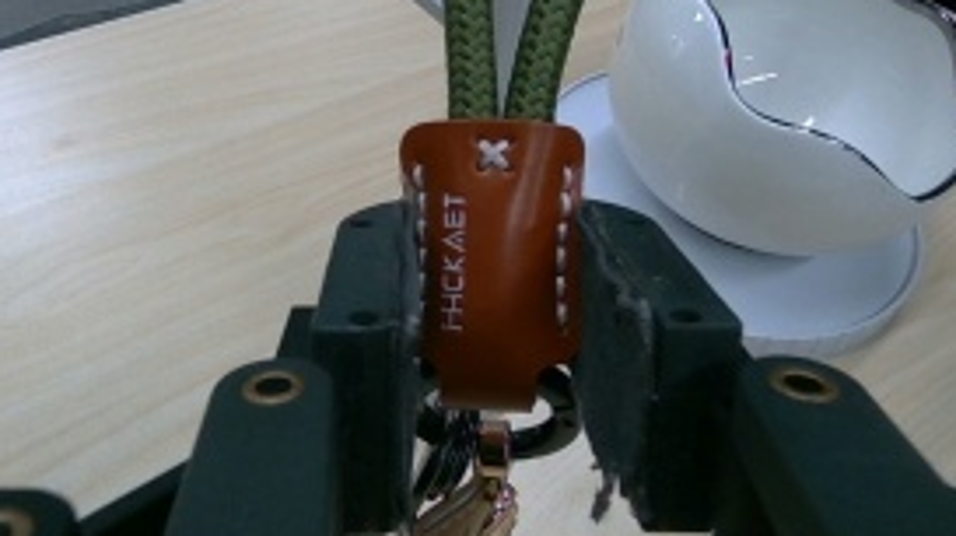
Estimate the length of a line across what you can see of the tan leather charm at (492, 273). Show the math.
Physical size ~ 3.3 cm
Edges: (492, 120), (492, 408)
Size in pixels = 408 - 120 = 288 px
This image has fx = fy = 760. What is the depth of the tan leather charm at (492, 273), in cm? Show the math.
Distance from the camera = focal length * physical size / size in pixels = 760 * 3.3 / 288 = 8.7 cm
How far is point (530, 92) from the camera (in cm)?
8.9
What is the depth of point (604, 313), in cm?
8.1
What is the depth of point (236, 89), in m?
0.375
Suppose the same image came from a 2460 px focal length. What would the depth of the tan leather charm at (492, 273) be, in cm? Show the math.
Distance from the camera = focal length * physical size / size in pixels = 2460 * 3.3 / 288 = 28.2 cm
